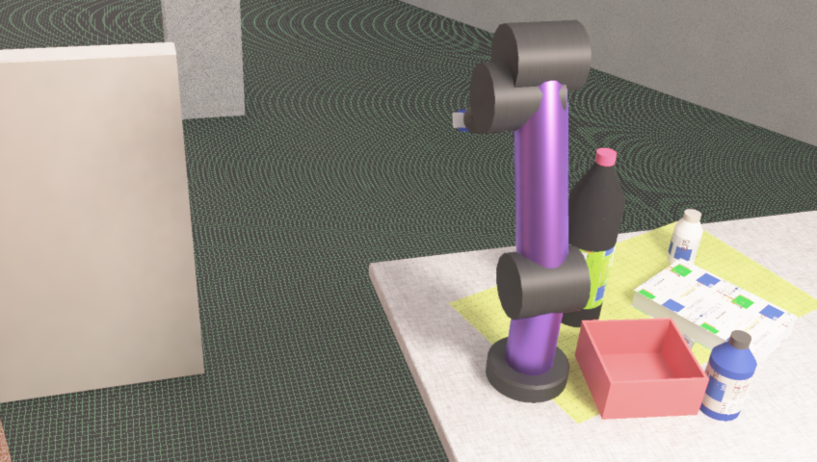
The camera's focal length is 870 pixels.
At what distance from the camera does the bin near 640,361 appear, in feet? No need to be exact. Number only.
5
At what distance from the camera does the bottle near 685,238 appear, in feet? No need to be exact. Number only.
5
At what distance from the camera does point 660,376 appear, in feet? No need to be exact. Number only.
5
